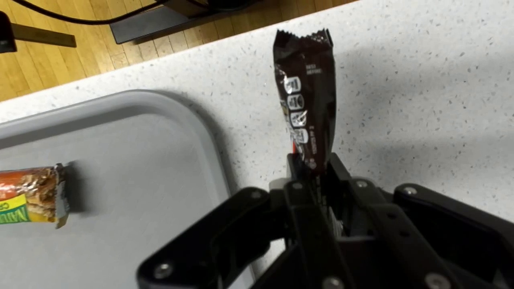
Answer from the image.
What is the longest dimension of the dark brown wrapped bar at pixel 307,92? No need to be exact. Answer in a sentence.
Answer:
In the real world, the longest dimension of the dark brown wrapped bar at pixel 307,92 is about 72 millimetres.
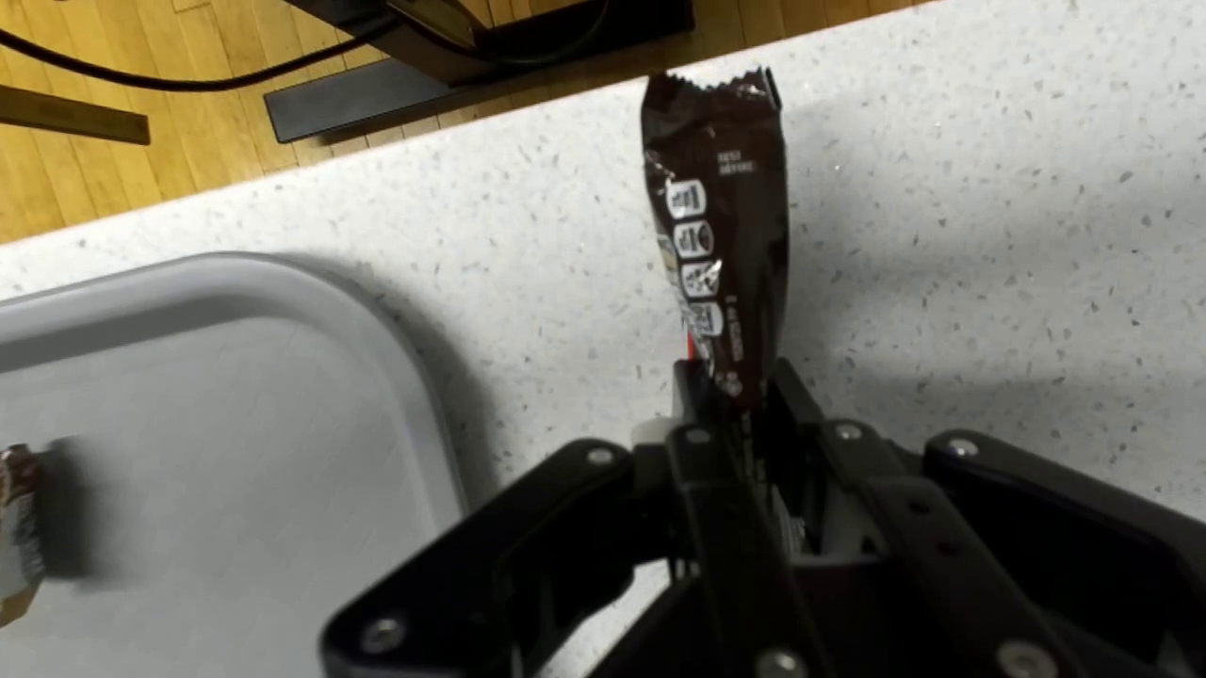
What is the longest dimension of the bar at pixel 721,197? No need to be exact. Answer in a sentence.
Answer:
In the real world, the longest dimension of the bar at pixel 721,197 is about 63 millimetres.
